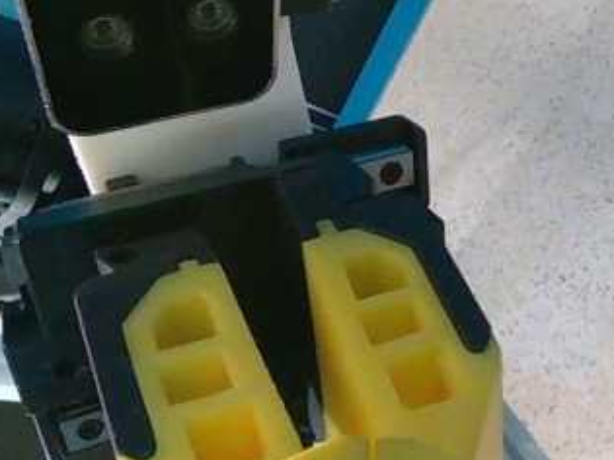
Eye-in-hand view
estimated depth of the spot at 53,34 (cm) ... 12.6
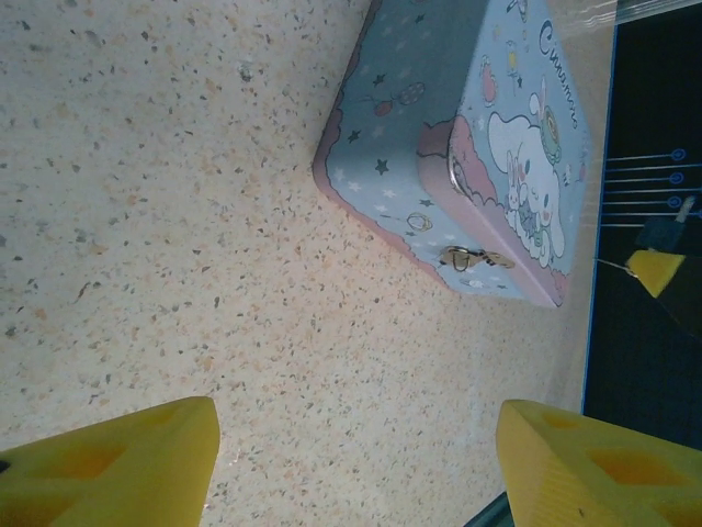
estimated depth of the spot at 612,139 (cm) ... 71.0
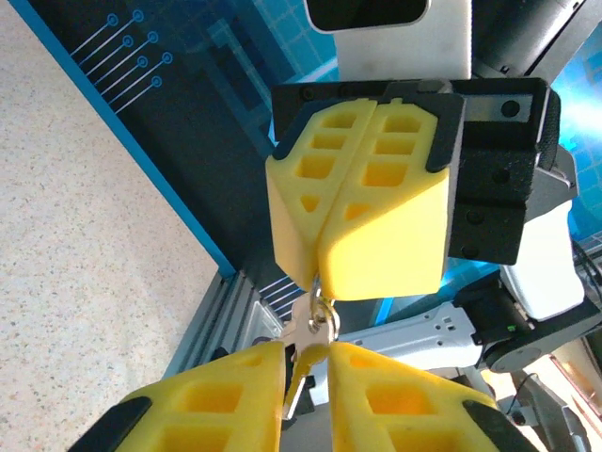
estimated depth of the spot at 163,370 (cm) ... 43.1
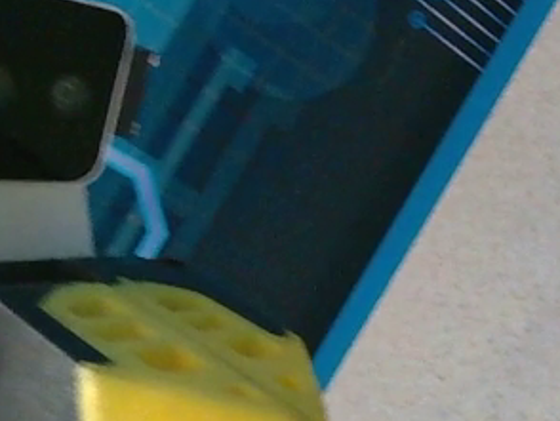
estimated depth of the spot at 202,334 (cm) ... 14.1
